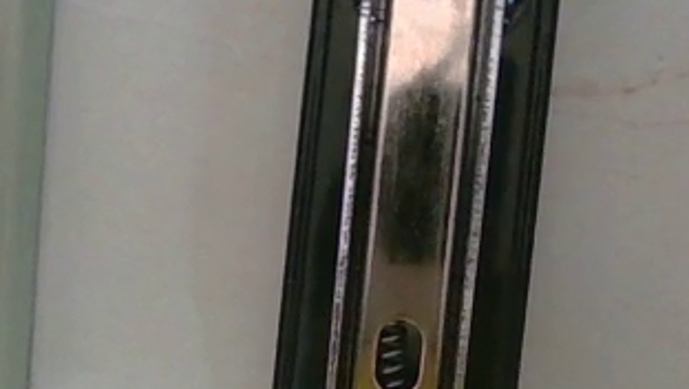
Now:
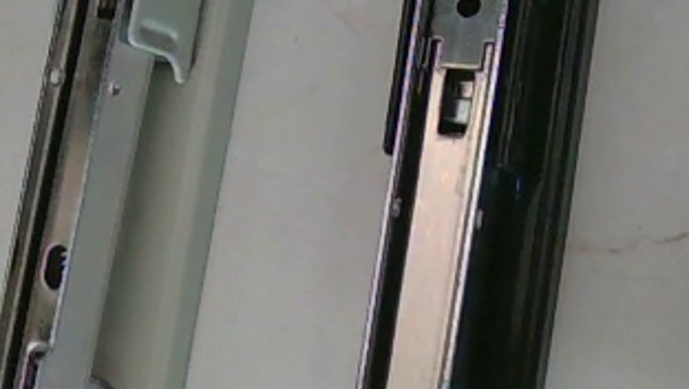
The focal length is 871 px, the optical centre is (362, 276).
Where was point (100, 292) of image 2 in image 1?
out of view
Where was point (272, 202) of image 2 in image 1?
[137, 63]
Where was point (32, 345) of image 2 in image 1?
out of view
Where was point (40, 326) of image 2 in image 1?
out of view
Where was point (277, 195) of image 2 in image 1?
[143, 53]
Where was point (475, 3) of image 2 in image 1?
out of view
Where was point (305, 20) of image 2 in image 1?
out of view
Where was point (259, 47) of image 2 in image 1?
out of view
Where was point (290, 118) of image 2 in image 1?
out of view
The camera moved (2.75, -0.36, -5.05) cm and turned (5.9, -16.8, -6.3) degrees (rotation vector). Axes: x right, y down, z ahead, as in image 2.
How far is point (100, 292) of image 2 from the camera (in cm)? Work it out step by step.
Same point in image 1: out of view, so can't triangulate
Depth by eye ~ 17.7 cm
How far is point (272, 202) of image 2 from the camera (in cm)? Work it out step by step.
Same point in image 1: (137, 63)
Lens distortion: small
With the camera's turn undone = (137, 63) rotated by (-5.9, 16.8, 6.3) degrees = (417, 152)
Disparity in x = 417 - 272 = 145 px
Pixels from centre = 417 - 362 = 55 px
Depth = (focal length * move right - pixels from centre * move ahead) / disparity = (871 * 2.75 - 55 * (-5.05)) / 145 = (2395.25 - (-277.75)) / 145 = 2673 / 145 = 18.4 cm
